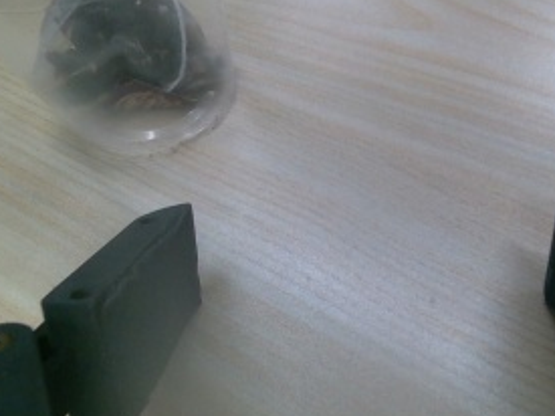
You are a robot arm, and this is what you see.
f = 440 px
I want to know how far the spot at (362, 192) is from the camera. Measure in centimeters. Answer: Roughly 11.8 centimeters.
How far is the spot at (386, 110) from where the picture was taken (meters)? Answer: Roughly 0.131 meters.
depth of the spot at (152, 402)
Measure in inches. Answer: Roughly 4.0 inches.
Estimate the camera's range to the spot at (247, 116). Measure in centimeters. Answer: Roughly 13.5 centimeters.
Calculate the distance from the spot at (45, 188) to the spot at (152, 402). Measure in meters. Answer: Roughly 0.067 meters.
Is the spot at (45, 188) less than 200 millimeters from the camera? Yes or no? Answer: Yes.
